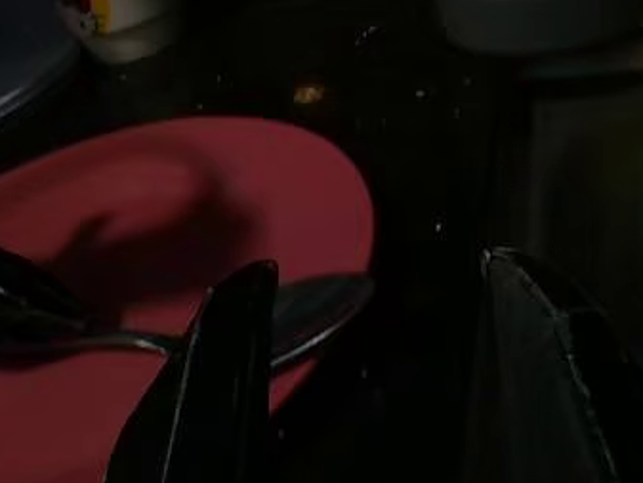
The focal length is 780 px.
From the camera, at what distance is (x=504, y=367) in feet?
0.321

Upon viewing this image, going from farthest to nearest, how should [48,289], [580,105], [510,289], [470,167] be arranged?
[580,105] → [470,167] → [48,289] → [510,289]

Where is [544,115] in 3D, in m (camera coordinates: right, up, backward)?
(0.102, 0.058, -0.344)

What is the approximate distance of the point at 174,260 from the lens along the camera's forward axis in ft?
0.913

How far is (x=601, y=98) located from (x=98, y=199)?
0.765 ft

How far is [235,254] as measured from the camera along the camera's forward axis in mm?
259

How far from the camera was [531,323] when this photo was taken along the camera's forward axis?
91mm

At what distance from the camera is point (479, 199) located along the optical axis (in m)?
0.271

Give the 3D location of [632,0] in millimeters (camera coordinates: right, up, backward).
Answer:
(143, 111, -339)

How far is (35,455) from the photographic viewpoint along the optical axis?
0.209 meters

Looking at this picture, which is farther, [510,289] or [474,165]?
[474,165]

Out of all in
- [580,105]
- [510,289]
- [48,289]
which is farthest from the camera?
[580,105]

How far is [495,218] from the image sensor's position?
0.268 m

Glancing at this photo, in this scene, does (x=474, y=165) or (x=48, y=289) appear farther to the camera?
(x=474, y=165)

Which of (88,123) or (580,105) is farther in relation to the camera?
(88,123)

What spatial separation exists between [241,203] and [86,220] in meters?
0.073

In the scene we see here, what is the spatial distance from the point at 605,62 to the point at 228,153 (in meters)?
0.188

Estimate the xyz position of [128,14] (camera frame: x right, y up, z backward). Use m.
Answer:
(-0.118, 0.141, -0.459)

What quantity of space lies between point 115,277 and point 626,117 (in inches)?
9.30

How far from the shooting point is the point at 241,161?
0.304 metres

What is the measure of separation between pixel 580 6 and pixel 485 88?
0.196 ft

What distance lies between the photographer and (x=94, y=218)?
0.319 metres

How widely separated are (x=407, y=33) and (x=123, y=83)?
17.0 cm
